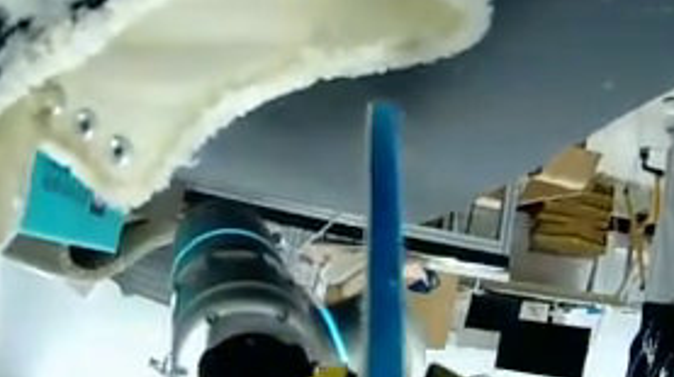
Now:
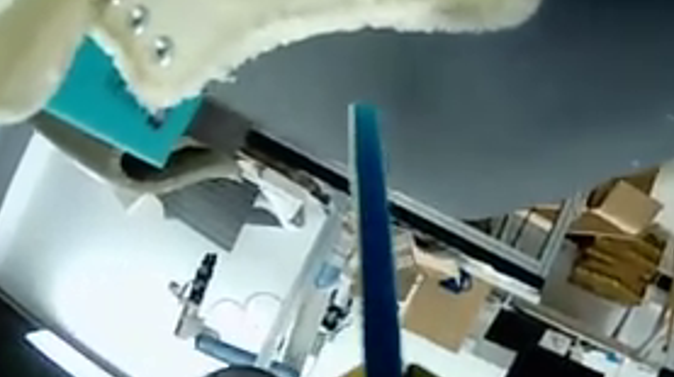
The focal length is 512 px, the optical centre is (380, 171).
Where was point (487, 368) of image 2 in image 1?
[477, 354]
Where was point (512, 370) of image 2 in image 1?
[500, 350]
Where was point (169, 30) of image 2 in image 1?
[120, 127]
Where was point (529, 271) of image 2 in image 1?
[491, 252]
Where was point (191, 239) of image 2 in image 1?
[154, 311]
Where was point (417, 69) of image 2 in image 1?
[353, 98]
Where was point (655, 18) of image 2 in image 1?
[581, 1]
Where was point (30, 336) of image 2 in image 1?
out of view
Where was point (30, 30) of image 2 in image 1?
out of view
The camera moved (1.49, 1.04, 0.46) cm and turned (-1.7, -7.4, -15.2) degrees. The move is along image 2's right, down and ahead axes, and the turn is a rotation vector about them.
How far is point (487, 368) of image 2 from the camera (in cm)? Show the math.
Same point in image 1: (477, 354)
Lens distortion: too large to triangulate
Depth by eye: about 323.3 cm
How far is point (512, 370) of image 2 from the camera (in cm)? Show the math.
Same point in image 1: (500, 350)
Lens distortion: too large to triangulate
Depth by eye: about 307.4 cm
